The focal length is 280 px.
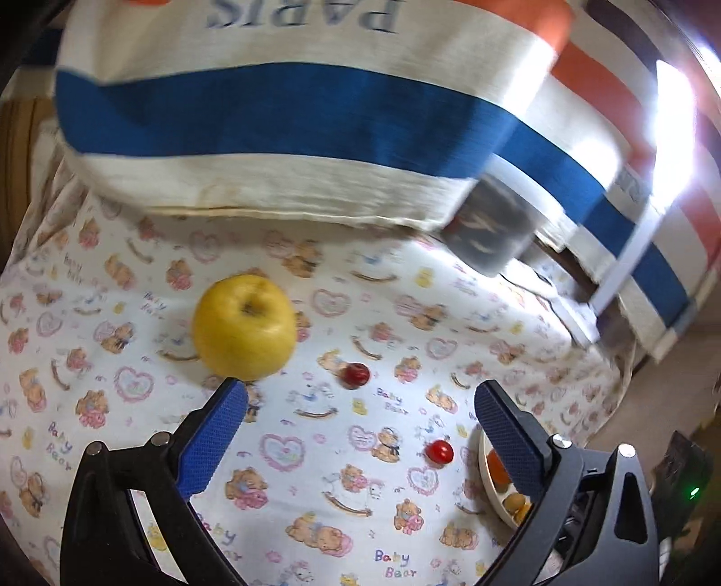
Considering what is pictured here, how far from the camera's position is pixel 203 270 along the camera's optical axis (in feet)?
0.771

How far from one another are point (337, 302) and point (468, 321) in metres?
0.134

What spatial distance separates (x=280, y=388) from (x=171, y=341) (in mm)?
109

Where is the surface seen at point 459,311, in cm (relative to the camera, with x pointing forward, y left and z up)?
(26.2, -9.9, -1.1)

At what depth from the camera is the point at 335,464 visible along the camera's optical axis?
0.195m

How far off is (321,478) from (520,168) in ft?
1.210

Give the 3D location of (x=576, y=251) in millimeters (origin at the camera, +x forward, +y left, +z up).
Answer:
(339, -349, 79)

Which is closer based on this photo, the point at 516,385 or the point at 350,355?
the point at 350,355

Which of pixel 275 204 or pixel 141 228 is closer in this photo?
pixel 275 204

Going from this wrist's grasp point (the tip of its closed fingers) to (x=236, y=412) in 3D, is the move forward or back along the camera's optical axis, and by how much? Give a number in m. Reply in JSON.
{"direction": "back", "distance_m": 0.034}

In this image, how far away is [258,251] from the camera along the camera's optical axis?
0.232 metres

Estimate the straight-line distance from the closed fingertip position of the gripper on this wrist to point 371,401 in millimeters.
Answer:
150

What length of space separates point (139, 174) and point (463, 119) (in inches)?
8.77

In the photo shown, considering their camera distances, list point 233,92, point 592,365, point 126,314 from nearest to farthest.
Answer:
point 233,92, point 126,314, point 592,365

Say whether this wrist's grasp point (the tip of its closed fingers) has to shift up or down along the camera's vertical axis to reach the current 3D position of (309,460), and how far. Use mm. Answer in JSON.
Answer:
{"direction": "down", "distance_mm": 90}

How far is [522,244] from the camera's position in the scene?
0.799 ft

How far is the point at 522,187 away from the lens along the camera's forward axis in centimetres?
19.6

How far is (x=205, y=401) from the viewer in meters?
0.185

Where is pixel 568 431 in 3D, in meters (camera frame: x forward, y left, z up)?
(0.355, -0.380, -0.237)

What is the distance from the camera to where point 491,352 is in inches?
11.65

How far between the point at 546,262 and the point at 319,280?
1.127ft

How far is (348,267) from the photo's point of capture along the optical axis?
0.784 ft

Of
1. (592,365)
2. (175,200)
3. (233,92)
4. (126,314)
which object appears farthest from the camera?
(592,365)

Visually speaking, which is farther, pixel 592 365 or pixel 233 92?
pixel 592 365

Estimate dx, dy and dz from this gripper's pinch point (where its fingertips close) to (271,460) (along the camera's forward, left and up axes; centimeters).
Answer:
(4.4, 6.5, -8.4)

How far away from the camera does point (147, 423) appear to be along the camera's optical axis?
143mm

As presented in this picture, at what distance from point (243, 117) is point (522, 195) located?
22.7 centimetres
